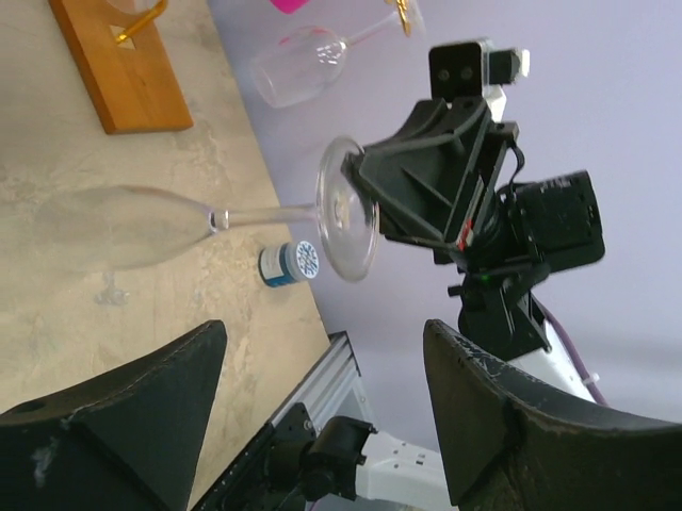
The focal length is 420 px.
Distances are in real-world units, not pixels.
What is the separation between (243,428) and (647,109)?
0.687 meters

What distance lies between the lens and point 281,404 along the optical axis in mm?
617

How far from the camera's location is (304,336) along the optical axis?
2.315ft

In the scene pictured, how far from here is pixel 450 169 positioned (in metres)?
0.263

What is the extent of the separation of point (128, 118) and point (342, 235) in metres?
0.381

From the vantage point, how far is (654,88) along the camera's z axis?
544mm

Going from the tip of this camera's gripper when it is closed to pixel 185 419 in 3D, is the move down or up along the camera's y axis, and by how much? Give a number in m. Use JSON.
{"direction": "down", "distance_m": 0.018}

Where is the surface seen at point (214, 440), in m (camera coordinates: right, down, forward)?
(-0.158, 0.217, 0.494)

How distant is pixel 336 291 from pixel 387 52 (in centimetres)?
41.3

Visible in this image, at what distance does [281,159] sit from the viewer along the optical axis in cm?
72.3

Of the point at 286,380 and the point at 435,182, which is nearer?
the point at 435,182

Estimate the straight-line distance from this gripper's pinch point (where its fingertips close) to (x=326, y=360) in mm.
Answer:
611

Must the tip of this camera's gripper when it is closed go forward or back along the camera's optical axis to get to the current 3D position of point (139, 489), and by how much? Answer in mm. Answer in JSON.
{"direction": "back", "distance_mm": 63}

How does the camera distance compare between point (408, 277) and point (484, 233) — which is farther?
point (408, 277)

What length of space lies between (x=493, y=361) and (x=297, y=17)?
27.01 inches

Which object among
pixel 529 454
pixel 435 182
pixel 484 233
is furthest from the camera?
pixel 484 233

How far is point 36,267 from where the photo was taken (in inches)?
14.34

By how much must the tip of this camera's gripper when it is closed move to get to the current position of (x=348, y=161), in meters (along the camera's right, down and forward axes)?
(0.009, -0.073, 0.058)

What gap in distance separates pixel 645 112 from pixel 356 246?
56.0 cm

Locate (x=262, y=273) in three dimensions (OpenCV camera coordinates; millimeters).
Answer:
(-128, 21, 636)

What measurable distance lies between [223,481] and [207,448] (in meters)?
0.045

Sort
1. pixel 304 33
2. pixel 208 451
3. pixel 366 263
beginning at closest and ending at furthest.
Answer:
pixel 366 263 < pixel 304 33 < pixel 208 451

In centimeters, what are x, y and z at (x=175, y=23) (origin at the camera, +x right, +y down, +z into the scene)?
(-24.4, -33.6, 58.5)

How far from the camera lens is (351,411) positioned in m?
0.776

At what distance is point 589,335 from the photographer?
0.662 metres

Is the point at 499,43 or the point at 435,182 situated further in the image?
the point at 499,43

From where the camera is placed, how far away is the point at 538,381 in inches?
3.57
